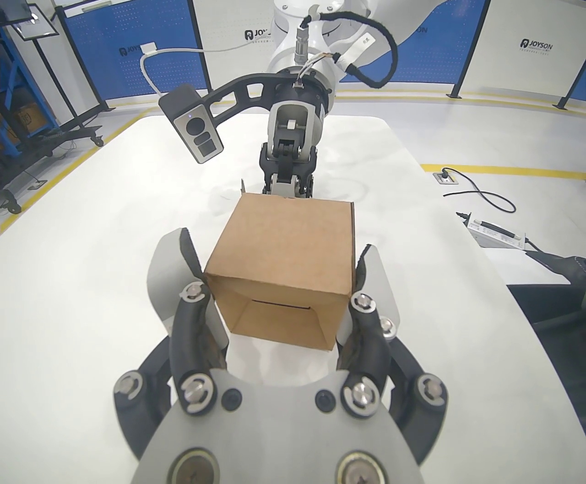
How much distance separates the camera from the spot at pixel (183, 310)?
About 8.4 centimeters
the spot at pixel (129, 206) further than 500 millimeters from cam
No
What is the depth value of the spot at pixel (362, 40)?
About 16.6 centimeters
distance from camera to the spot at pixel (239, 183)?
About 32.3 centimeters
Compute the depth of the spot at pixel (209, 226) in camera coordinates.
About 26.1 centimeters
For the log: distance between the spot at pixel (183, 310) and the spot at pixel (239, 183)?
About 26.7 centimeters
